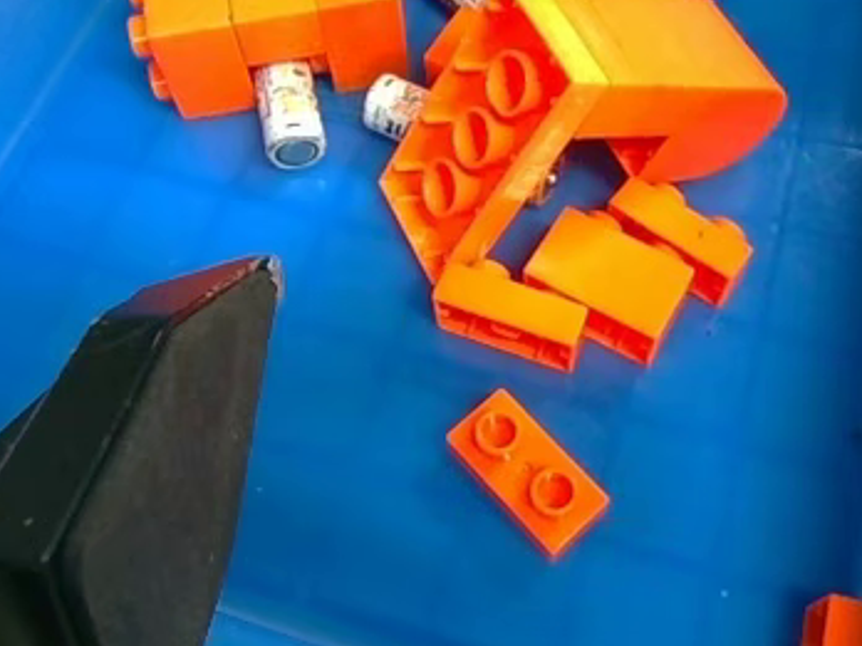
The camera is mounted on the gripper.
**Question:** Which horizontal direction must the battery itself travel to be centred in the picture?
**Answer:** right

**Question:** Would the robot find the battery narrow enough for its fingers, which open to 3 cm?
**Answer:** Yep.

